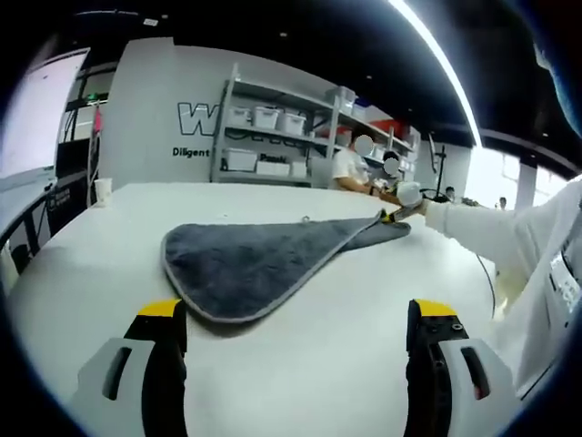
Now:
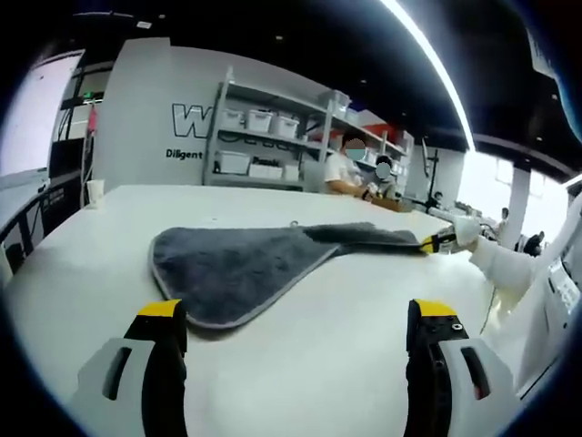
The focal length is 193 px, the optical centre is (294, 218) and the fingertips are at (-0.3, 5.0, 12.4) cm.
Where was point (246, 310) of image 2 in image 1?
[263, 305]
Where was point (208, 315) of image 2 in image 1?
[224, 311]
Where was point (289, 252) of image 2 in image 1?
[302, 247]
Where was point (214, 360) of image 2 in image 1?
[226, 357]
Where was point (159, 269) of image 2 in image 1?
[172, 267]
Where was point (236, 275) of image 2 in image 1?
[251, 271]
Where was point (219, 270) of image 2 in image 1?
[233, 267]
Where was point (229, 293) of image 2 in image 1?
[244, 289]
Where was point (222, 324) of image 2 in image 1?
[240, 318]
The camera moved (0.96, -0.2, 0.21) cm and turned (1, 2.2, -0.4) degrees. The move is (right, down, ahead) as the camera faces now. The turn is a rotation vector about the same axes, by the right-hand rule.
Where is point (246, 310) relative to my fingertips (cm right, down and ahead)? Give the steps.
Match in image 1: (263, 305)
Lens distortion: small
Without the rotation = (263, 305) rotated by (-1, -2.2, 0.4) degrees = (254, 309)
Shift in x = 254 - 246 = 8 px, too small to triangulate
Depth by eye ≈ 19.8 cm
Right of the camera ≈ -5.5 cm
Down from the camera ≈ 10.5 cm
Offset = (right, down, depth) - fingertips = (-5.5, 10.5, 19.8) - (-0.3, 5.0, 12.4) = (-5.2, 5.5, 7.4) cm
Between the fingers? no
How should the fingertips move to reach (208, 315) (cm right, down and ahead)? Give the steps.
Match in image 1: (224, 311)
Lens distortion: too large to triangulate
Depth by eye ≈ 17.1 cm
Right of the camera ≈ -9.1 cm
Down from the camera ≈ 10.3 cm
Offset = (right, down, depth) - fingertips = (-9.1, 10.3, 17.1) - (-0.3, 5.0, 12.4) = (-8.8, 5.3, 4.7) cm
Between the fingers? no
